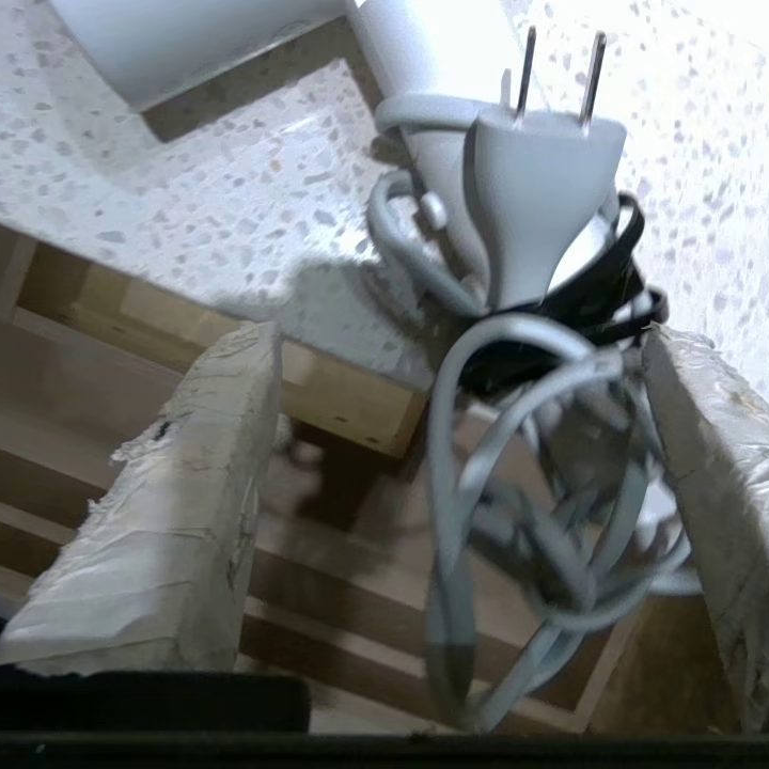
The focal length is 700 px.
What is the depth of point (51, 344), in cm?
72.8
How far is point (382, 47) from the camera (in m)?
0.167
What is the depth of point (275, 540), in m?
0.777
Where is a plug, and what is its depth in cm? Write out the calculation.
Location: (545, 153)
Endpoints: (470, 167), (614, 174)
Size in pixels = √((614 - 470)² + (174 - 167)²) = 144 px
True size ≈ 3.3 cm
Distance from the camera = focal length × true size / size in pixels = 700 × 3.3 / 144 = 16.0 cm
